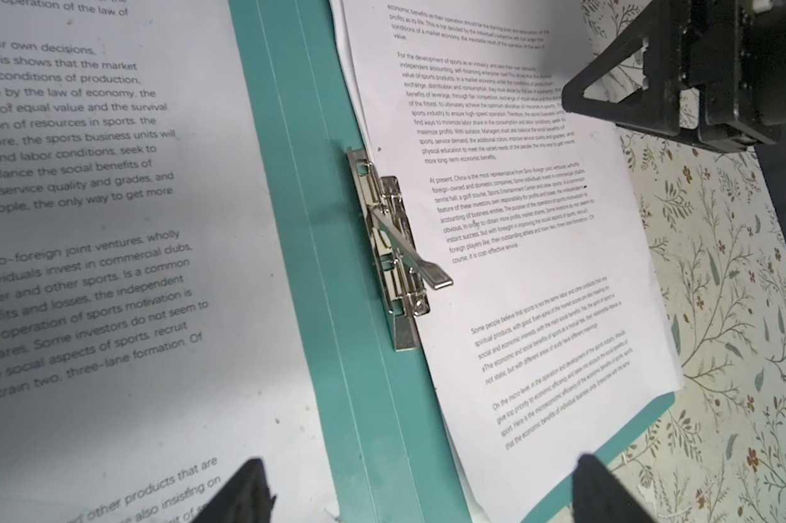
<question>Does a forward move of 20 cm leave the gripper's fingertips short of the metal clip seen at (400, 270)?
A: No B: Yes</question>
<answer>A</answer>
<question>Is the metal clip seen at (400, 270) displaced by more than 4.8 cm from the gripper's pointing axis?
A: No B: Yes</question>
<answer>A</answer>
